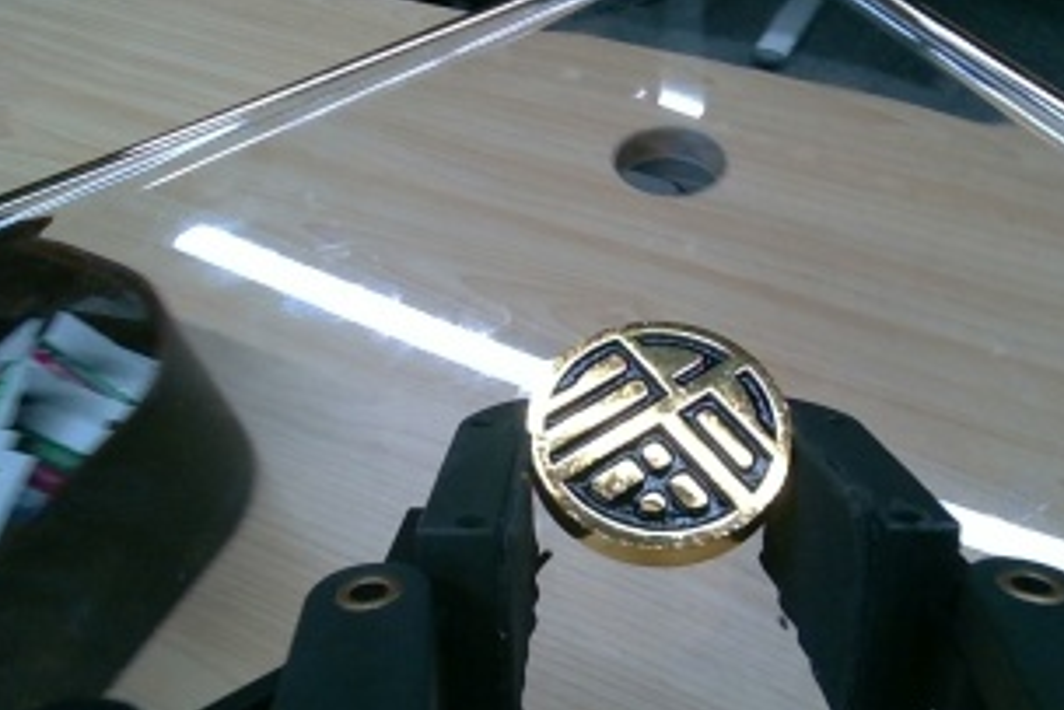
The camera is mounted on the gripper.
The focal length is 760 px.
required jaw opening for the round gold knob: 3.1 centimeters.
